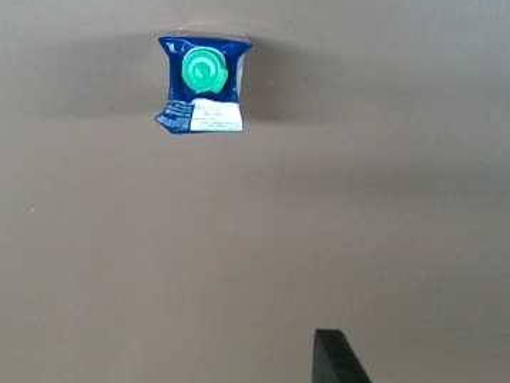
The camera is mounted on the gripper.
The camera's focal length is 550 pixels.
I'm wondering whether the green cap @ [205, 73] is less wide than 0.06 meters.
Yes.
